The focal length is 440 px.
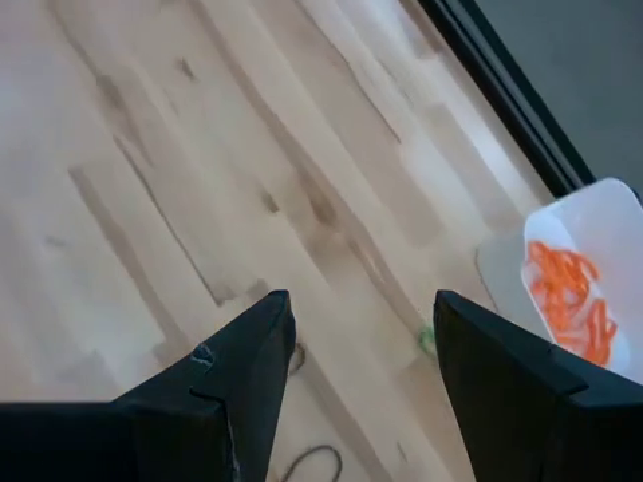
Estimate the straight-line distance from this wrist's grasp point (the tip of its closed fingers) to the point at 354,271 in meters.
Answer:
0.278

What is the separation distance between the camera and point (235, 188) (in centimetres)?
37.7

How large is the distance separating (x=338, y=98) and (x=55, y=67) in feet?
0.808

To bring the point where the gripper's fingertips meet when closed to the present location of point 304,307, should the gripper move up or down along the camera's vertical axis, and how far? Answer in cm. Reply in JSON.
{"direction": "down", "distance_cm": 3.7}

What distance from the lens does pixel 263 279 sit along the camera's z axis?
1.194 feet

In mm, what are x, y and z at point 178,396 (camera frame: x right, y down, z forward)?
(-19, 21, 59)

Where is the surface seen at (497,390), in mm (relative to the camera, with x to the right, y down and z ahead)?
(31, 26, 76)

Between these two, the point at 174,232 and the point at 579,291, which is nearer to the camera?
the point at 174,232

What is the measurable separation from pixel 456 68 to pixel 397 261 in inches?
9.37

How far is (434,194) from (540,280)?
135mm

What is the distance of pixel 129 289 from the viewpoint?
1.097 feet

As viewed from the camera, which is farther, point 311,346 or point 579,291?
point 579,291

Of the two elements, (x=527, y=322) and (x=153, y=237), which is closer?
(x=153, y=237)

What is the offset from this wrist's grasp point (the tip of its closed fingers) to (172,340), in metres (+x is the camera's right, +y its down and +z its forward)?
(-0.126, 0.058, 0.224)

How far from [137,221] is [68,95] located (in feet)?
0.399

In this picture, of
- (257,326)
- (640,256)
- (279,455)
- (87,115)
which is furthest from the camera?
(640,256)

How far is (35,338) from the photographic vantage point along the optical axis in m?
0.310

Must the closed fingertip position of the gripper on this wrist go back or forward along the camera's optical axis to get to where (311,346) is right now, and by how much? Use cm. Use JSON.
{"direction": "forward", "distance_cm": 25.1}

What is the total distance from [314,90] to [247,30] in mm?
87

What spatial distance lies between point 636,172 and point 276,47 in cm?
181.7

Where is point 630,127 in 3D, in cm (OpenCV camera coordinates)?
(126.8, -46.5, 174.9)

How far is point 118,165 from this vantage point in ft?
1.169

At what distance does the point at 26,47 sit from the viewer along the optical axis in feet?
1.185

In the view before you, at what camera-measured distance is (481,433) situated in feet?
0.268

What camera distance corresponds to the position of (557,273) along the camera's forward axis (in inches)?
17.07

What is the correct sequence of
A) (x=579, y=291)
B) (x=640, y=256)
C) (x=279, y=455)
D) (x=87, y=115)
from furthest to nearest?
(x=579, y=291)
(x=640, y=256)
(x=87, y=115)
(x=279, y=455)

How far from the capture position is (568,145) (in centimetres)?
163.2
